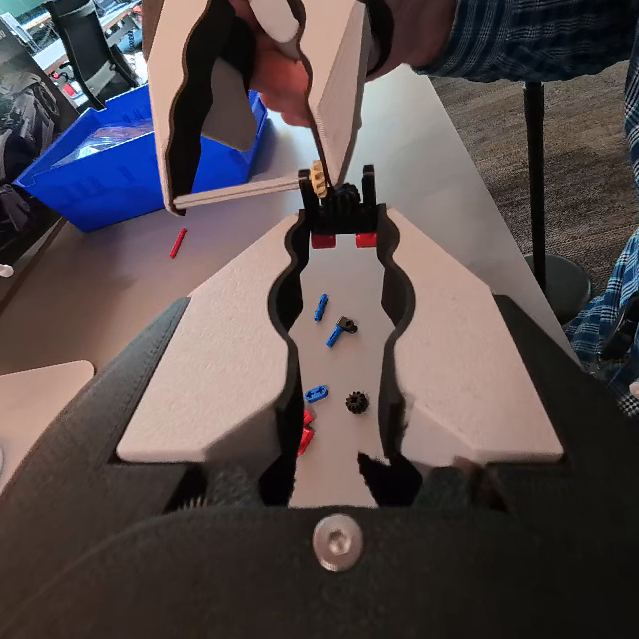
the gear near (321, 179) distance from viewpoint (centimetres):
12.9
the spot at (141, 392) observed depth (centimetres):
7.6
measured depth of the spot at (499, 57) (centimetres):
26.4
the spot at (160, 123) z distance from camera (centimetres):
14.9
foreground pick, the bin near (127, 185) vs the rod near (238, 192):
rod
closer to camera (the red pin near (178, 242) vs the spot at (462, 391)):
spot at (462, 391)
